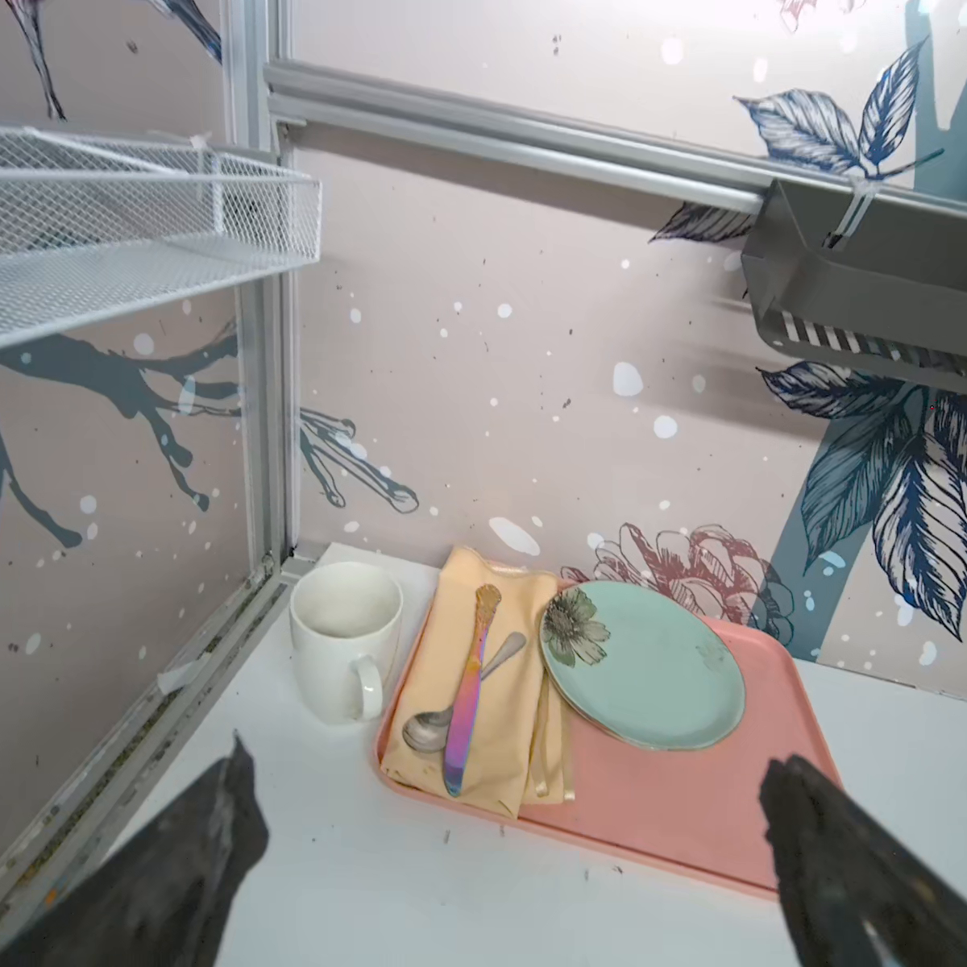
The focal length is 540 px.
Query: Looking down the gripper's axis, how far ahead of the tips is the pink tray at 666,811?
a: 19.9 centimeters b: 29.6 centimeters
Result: a
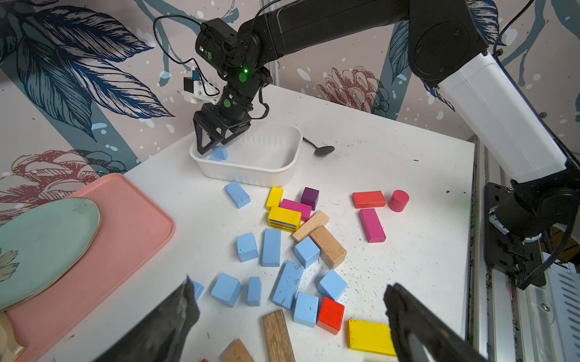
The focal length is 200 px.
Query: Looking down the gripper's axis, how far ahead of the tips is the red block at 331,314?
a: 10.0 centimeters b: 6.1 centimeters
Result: a
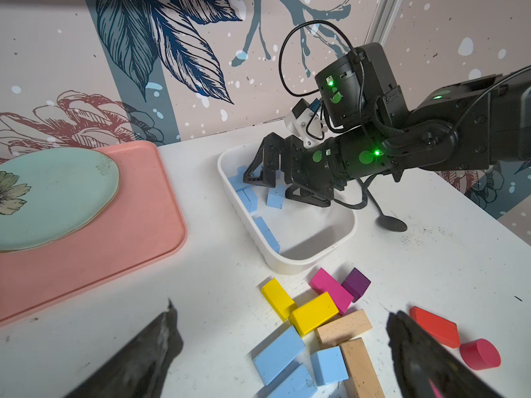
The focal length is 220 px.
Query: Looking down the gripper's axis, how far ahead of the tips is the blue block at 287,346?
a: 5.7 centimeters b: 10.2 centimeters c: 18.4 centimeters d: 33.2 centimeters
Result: b
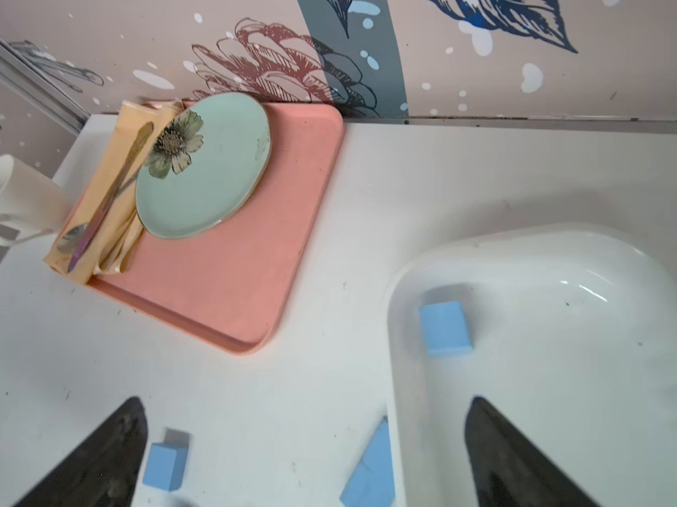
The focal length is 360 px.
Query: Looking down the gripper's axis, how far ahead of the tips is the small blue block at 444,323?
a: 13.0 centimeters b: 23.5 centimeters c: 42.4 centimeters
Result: a
